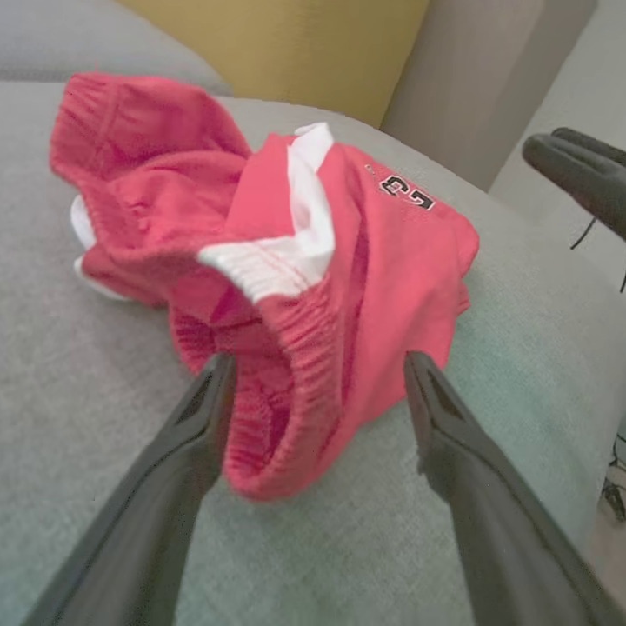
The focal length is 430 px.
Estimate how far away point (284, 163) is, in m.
0.17
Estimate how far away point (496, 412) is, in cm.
21.4
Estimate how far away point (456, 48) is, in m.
0.75
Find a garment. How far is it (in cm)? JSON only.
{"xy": [303, 257], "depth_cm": 11.2}
